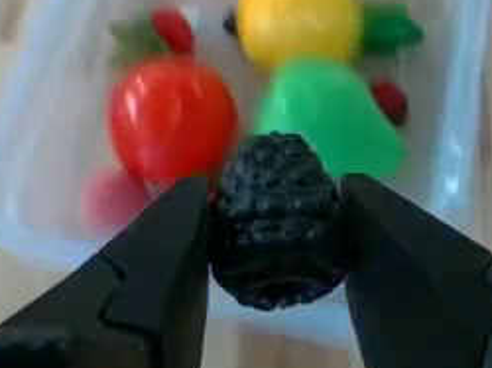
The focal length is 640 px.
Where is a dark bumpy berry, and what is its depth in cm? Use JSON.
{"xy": [278, 209], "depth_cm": 9.7}
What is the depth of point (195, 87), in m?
0.258
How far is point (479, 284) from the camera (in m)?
0.067
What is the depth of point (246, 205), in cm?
9.9
